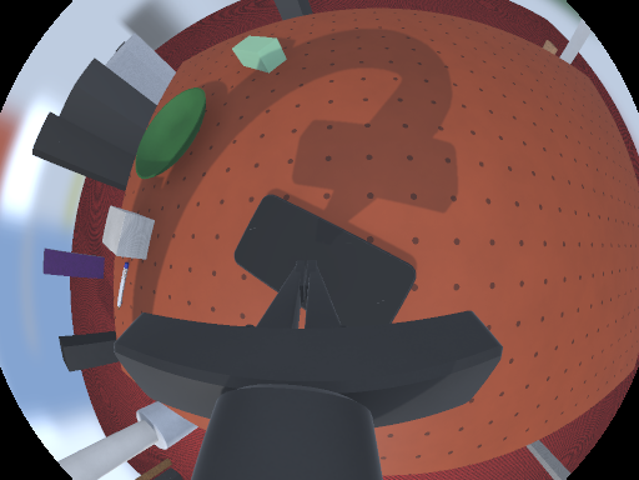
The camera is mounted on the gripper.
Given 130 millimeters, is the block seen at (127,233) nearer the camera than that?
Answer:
no
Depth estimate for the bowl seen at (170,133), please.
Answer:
267 millimeters
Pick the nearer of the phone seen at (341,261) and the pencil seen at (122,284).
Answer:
the phone
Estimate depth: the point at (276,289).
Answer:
180 millimeters
